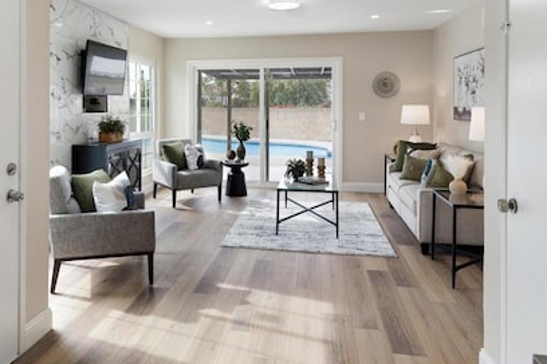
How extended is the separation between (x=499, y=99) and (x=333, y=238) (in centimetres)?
275

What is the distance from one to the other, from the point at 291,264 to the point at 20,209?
2258 mm

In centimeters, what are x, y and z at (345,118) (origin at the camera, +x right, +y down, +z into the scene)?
(109, -100, 741)

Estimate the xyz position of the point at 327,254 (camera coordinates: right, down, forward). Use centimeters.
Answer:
(46, 63, 429)

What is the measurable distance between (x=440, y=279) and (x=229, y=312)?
170 centimetres

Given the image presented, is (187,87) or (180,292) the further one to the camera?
(187,87)

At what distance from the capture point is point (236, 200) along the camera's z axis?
21.8 ft

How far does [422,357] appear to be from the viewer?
262 cm

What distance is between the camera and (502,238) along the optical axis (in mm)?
2217

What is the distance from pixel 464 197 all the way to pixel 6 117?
303cm

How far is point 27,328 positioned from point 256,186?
211 inches

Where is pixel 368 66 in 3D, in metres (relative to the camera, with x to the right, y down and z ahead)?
(1.43, -1.78, 7.27)

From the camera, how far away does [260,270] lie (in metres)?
3.84

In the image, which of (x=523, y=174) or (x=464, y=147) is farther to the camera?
(x=464, y=147)

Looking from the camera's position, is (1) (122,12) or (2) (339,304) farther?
(1) (122,12)

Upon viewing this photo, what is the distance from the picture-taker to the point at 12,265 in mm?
2359

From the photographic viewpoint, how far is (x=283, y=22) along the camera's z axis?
6.23m

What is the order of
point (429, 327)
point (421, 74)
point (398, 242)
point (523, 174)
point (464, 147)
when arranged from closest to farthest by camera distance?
point (523, 174), point (429, 327), point (398, 242), point (464, 147), point (421, 74)

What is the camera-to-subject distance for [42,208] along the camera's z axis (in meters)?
2.61

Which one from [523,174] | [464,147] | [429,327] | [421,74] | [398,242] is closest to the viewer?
[523,174]

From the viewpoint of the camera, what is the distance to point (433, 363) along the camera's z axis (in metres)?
2.57

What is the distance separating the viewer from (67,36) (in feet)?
15.8

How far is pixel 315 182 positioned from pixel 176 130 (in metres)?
3.67
